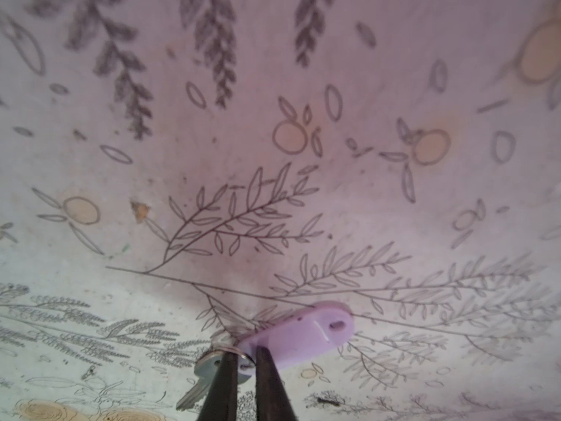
camera distance point (439, 262) minus point (243, 37) ... 0.038 meters
the keys at pixel (298, 337) depth (from camera) ... 0.094 meters
direct distance point (14, 393)–point (105, 389) ... 0.041 meters
sensor-to-point (192, 375) distance ... 0.103 meters
point (105, 389) observed depth ... 0.101 meters
point (14, 393) depth ... 0.094 meters
point (165, 378) camera range ... 0.101 meters
